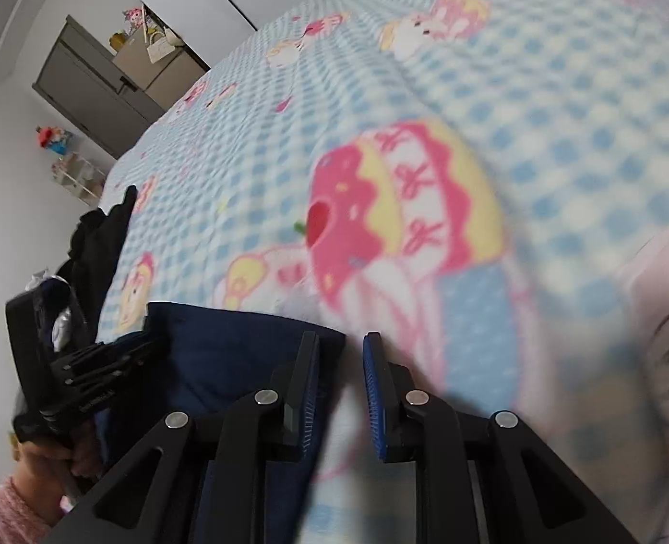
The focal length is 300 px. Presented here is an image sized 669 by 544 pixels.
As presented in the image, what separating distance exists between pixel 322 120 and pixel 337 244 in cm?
14.0

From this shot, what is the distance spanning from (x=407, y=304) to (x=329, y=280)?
0.142 feet

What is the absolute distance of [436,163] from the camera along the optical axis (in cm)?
13.1

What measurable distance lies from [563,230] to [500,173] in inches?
1.53

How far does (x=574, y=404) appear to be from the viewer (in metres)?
0.062

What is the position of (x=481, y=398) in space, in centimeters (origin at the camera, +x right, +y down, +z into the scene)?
(4.6, 4.0, 8.0)

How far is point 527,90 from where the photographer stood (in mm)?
128

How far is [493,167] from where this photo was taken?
116 millimetres

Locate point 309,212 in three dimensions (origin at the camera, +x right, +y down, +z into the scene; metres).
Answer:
(-0.015, -0.036, 0.177)

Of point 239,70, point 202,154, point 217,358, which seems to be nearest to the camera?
point 217,358

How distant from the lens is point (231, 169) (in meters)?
0.281

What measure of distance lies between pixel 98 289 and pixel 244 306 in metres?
0.393

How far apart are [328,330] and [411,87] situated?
0.179m

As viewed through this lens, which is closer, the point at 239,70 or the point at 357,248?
the point at 357,248

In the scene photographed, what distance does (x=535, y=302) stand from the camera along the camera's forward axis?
0.081m

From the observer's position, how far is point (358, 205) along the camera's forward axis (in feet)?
0.491

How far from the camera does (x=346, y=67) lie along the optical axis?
0.258 meters

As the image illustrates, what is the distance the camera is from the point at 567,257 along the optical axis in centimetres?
8.5

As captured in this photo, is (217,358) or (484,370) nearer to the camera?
(484,370)

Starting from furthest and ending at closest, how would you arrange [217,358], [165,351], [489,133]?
[165,351]
[217,358]
[489,133]

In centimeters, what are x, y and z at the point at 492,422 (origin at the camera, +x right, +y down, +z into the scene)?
(4.3, 4.1, 6.5)

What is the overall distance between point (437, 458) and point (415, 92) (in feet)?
0.687

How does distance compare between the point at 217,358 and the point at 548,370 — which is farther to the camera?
the point at 217,358
